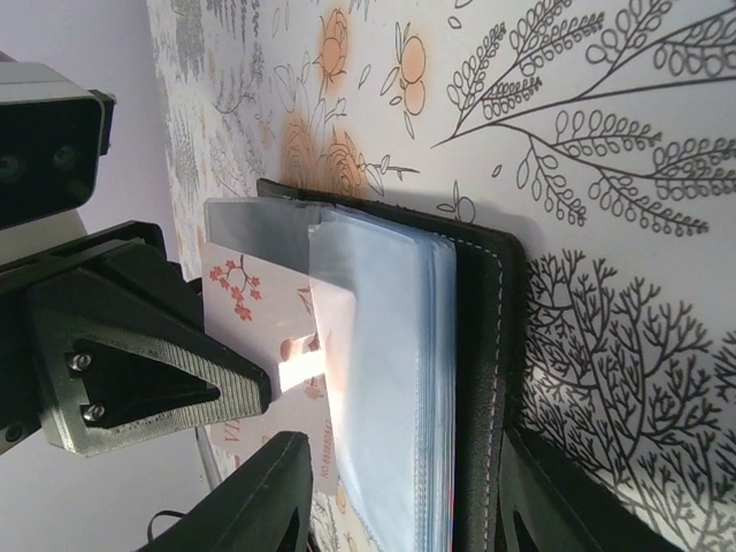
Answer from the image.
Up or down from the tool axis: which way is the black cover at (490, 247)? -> Move the gripper up.
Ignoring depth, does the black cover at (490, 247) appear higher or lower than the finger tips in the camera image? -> The black cover at (490, 247) is higher in the camera image.
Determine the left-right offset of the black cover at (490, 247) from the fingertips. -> 1.4cm to the right, more or less.
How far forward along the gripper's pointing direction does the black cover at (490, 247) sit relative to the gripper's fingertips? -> 1.3cm in the pointing direction.
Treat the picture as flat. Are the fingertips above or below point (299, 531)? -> In the picture, the fingertips are above point (299, 531).
